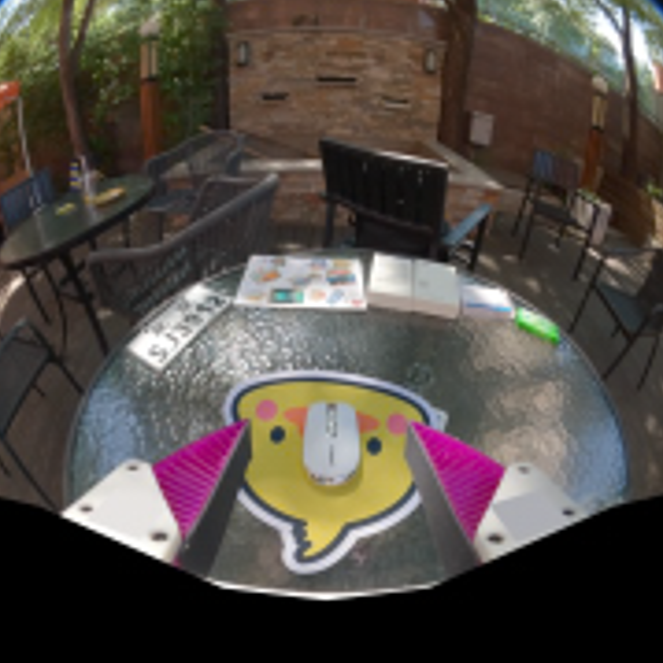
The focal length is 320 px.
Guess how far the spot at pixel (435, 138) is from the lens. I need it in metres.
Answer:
around 3.456 m
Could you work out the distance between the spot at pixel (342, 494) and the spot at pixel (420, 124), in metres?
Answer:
around 4.233 m
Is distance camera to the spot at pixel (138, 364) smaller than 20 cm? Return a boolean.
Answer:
false
